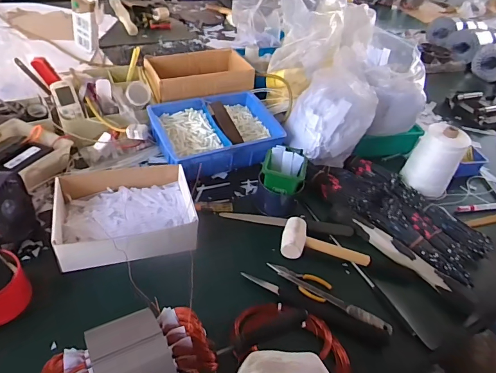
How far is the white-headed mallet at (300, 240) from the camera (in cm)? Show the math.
Endpoints: (280, 247), (369, 256)
Real size: about 17.9 cm
Apparent size = sqrt((369 - 280)^2 + (256 - 247)^2) = 89 px
Focal length: about 370 px
Depth = focal length * real size / apparent size = 370 * 17.9 / 89 = 74.4 cm
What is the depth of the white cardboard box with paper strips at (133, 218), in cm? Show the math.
Endpoints: (51, 233), (195, 209)
Real size: about 27.5 cm
Apparent size = sqrt((195 - 51)^2 + (233 - 209)^2) = 146 px
Depth = focal length * real size / apparent size = 370 * 27.5 / 146 = 69.7 cm
